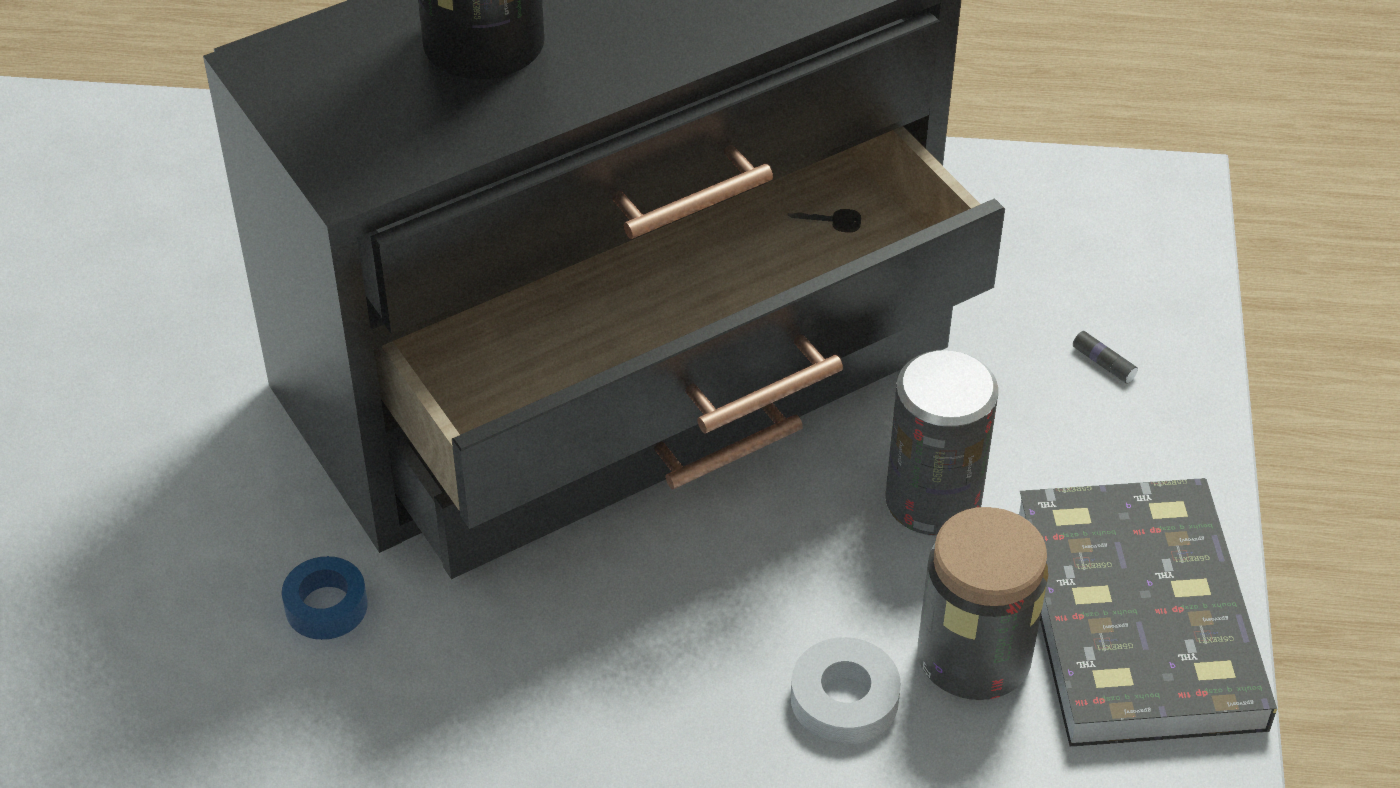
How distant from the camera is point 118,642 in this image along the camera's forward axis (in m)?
1.511

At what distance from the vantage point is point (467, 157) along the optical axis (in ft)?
4.512

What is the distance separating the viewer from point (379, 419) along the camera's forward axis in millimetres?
1471

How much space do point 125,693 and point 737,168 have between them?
51.6 centimetres

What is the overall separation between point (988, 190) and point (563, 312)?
0.416 m

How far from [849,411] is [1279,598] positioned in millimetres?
1113

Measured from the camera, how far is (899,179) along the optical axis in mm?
1606

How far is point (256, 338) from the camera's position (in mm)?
1693

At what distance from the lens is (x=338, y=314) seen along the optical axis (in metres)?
1.394

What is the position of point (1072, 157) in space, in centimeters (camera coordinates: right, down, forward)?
(29.4, -18.7, 182.8)

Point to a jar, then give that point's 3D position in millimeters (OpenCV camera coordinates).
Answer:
[982, 603], at (172, 127, 1407)

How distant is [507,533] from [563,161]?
26.6 cm

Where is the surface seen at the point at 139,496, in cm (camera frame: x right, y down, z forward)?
(-38.5, 7.0, 159.3)

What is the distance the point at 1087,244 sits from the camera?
5.782 feet

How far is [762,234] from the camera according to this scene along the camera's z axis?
5.257ft

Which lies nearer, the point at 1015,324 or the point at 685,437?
the point at 685,437

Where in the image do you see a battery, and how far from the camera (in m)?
[1105,357], 1.667 m

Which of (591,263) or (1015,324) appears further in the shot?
(1015,324)
